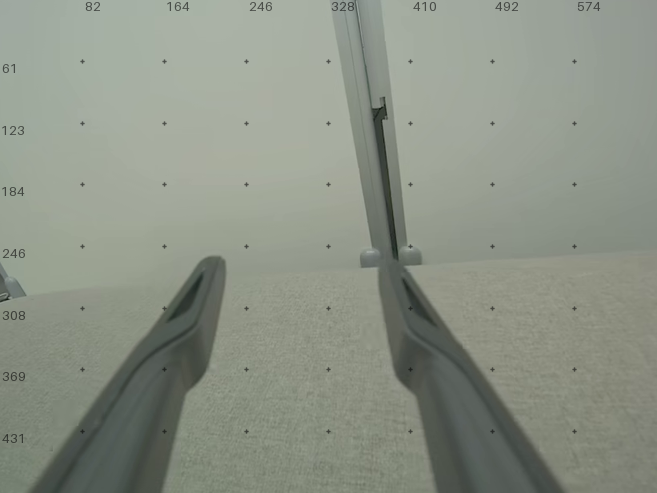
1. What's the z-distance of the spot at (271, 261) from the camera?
About 77.7 cm.
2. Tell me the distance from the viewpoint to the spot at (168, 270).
Around 84.5 cm.
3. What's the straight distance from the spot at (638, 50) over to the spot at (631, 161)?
I get 15.0 cm.
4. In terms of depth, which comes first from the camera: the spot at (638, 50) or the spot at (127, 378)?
Closer: the spot at (127, 378)
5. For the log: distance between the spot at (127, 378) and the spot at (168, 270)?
Roughly 84.2 cm.
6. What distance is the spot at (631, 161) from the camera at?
It's about 57.0 cm away.
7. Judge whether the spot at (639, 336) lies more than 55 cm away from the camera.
no
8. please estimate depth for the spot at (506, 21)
52.0 cm from the camera.
